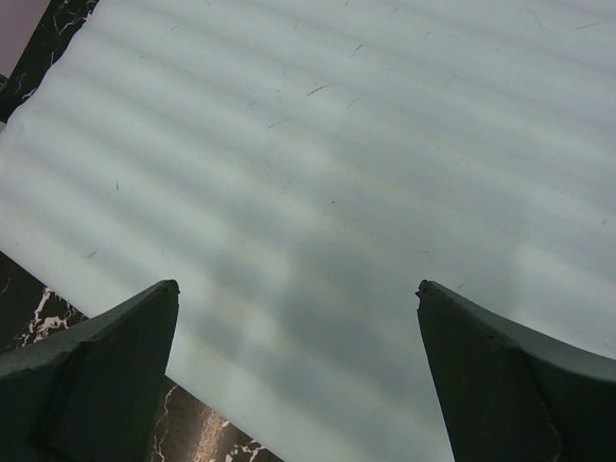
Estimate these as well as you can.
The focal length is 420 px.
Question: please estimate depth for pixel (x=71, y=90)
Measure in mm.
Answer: From the lens, pixel (x=71, y=90) is about 273mm away.

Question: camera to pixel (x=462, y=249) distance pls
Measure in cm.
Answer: Pixel (x=462, y=249) is at a depth of 20.5cm.

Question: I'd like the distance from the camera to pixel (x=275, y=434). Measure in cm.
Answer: The range from the camera to pixel (x=275, y=434) is 19.9cm.

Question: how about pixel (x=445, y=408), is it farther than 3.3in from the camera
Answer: Yes.

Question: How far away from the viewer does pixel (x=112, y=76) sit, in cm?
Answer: The z-distance from the camera to pixel (x=112, y=76) is 26.8cm.

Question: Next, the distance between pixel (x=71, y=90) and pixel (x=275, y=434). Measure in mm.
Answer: The 3D distance between pixel (x=71, y=90) and pixel (x=275, y=434) comes to 250mm.

